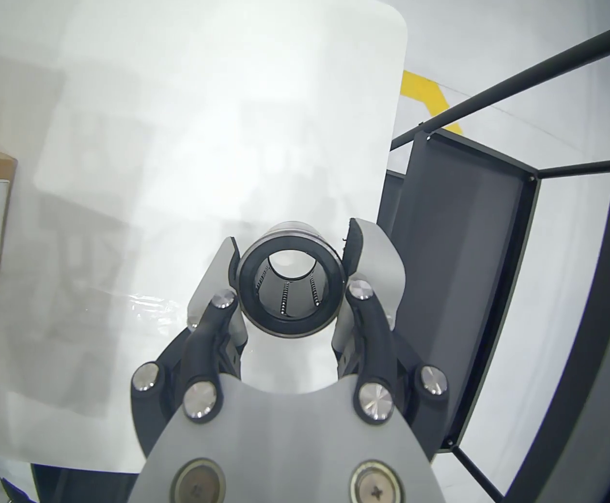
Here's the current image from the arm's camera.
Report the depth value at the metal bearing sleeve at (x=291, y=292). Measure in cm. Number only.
13.4
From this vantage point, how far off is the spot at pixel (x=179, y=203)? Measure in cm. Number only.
21.5
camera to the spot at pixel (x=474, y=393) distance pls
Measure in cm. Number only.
60.1
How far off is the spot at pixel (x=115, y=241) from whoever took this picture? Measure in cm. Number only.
20.9
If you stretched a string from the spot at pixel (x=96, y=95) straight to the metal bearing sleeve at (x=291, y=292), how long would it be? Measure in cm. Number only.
24.7
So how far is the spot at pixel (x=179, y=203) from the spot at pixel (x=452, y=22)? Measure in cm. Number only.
142.1
